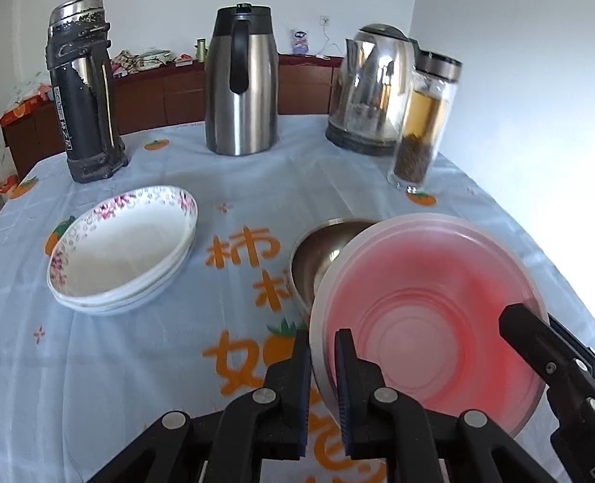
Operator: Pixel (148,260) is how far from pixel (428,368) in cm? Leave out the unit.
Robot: 27.9
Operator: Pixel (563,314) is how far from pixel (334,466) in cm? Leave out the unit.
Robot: 34.1
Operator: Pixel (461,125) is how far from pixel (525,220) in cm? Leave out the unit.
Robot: 84.8
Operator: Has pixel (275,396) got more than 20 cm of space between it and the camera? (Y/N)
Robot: N
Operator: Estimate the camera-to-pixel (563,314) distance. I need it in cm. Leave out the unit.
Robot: 25.5
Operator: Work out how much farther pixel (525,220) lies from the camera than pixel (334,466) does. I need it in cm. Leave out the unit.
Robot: 119.6
